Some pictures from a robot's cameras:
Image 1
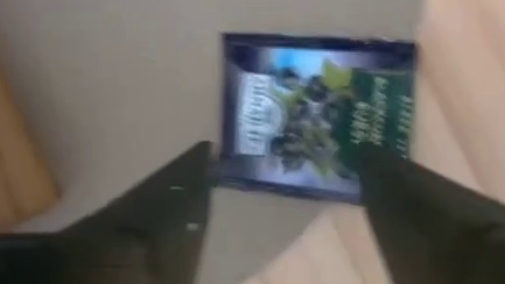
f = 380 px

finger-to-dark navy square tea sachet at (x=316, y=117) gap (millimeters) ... 48
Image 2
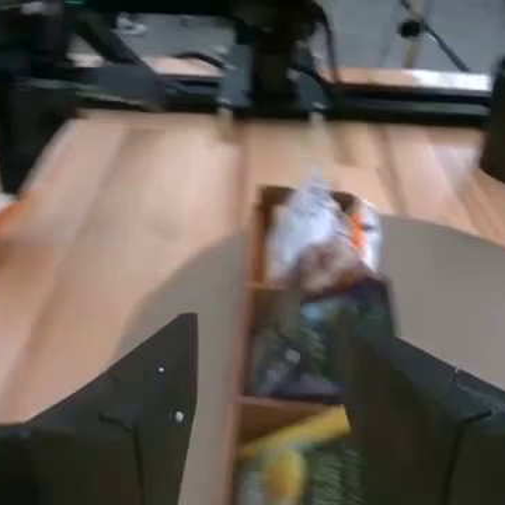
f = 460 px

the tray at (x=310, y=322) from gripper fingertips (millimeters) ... 139
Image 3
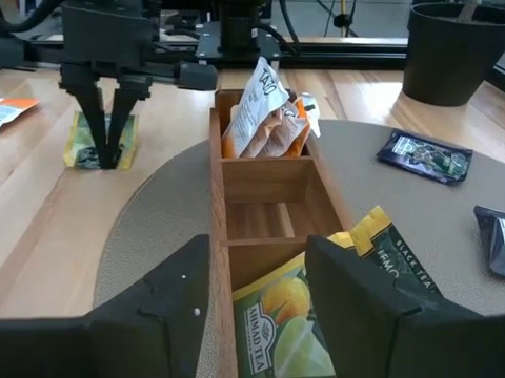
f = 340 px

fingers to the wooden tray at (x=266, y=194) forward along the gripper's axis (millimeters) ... 143
